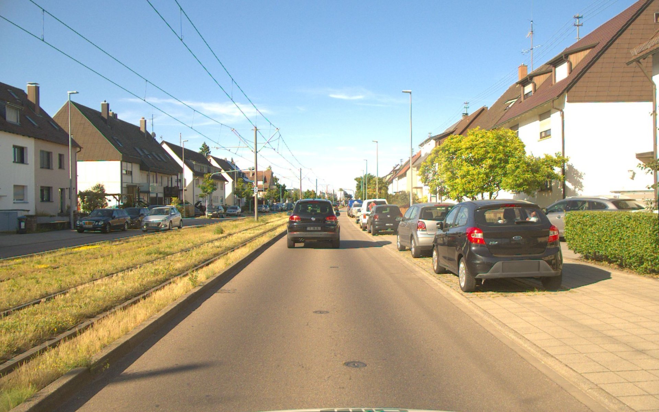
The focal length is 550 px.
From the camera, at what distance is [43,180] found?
4456cm

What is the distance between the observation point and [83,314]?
7298mm

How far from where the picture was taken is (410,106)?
123ft

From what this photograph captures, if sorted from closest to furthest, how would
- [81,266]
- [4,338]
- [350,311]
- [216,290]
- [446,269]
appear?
[4,338] → [350,311] → [216,290] → [446,269] → [81,266]

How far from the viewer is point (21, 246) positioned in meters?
22.7

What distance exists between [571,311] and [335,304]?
10.9 ft

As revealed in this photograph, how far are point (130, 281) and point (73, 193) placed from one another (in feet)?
145

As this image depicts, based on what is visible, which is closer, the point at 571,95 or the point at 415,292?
the point at 415,292

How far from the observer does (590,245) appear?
12.7 m

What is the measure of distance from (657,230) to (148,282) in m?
9.43

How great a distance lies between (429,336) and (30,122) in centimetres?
4713

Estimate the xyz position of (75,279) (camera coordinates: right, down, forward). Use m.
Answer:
(-5.05, 1.42, 10.78)

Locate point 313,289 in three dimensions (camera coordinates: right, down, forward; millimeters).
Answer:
(-372, 1476, 9850)

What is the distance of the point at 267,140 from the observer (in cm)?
4335

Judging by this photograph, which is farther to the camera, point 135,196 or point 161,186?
point 161,186

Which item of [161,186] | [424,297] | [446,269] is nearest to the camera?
[424,297]

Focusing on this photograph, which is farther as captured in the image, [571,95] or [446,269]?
[571,95]

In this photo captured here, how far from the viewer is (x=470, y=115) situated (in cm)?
6240

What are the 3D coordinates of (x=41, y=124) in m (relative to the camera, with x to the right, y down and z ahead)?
(-24.71, -6.30, 46.58)

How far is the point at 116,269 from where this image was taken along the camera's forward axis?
12.5 meters

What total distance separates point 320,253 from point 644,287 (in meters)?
9.55

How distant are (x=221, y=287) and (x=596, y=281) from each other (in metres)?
6.69

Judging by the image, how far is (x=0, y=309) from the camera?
310 inches
